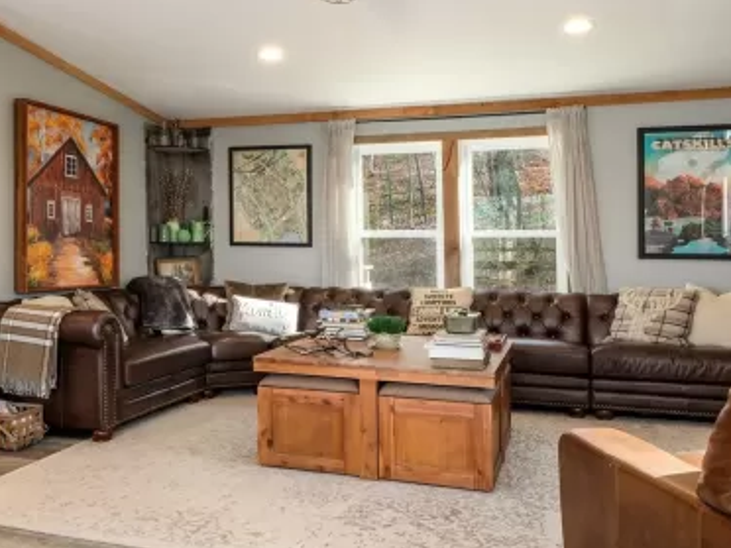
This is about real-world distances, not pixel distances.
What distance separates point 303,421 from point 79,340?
1.40m

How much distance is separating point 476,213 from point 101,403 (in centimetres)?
353

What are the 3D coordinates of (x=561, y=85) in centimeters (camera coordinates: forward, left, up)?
(565, -143, 141)

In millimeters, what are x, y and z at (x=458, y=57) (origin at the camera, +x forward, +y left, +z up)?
(5068, -617, 1474)

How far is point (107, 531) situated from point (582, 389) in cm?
321

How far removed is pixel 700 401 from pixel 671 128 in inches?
84.2

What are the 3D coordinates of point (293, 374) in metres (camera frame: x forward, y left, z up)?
(3.73, 0.37, -0.51)

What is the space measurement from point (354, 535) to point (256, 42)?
10.9 feet

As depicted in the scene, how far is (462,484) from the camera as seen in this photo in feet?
11.2

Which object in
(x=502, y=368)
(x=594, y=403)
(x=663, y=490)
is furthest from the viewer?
(x=594, y=403)

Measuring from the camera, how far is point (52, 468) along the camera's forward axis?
11.7 feet

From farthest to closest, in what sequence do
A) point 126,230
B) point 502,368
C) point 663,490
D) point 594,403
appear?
point 126,230 > point 594,403 > point 502,368 > point 663,490

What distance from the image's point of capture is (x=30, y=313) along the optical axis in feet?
13.3

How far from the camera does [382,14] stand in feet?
14.4

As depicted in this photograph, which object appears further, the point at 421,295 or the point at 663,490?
the point at 421,295

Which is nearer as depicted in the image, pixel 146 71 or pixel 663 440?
pixel 663 440

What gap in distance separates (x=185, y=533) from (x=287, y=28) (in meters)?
3.17

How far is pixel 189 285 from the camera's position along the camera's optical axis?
6.14m

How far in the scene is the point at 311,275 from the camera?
6.48m

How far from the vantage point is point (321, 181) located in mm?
6435

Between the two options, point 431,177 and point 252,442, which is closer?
point 252,442

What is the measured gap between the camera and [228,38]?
4769 mm

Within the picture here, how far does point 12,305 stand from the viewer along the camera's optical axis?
4.17 m
